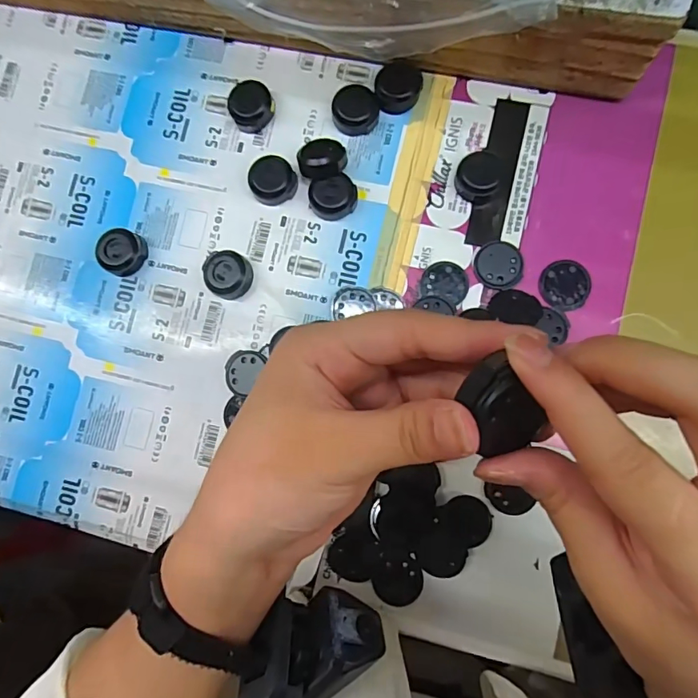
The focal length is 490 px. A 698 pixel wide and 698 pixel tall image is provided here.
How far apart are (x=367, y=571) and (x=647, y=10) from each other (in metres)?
0.337

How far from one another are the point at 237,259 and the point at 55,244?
133 millimetres

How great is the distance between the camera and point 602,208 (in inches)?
12.01

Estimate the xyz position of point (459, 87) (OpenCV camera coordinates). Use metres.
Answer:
(0.072, -0.170, 0.319)

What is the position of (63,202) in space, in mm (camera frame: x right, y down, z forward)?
(-197, -101, 338)

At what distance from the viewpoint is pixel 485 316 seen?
0.301m

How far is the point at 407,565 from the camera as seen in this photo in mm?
291

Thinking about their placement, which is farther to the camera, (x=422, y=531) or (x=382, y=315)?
(x=422, y=531)

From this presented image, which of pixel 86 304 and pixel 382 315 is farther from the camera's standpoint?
pixel 86 304

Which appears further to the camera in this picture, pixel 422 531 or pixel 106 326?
pixel 106 326

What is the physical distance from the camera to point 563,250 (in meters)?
0.303

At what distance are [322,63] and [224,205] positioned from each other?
117 millimetres

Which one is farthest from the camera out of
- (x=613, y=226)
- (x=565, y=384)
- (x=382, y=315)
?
(x=613, y=226)

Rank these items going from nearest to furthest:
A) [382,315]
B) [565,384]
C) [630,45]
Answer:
1. [565,384]
2. [382,315]
3. [630,45]

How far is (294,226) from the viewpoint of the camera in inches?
12.60

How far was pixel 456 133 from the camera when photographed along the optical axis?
12.45 inches

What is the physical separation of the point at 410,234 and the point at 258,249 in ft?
0.323

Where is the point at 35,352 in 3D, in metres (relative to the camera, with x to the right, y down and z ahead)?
(-0.210, 0.002, 0.328)

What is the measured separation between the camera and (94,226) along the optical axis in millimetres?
334

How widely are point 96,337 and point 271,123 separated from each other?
18.4cm

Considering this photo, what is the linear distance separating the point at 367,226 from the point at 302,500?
0.213 meters

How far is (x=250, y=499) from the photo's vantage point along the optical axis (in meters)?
0.147

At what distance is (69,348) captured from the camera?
0.326 meters
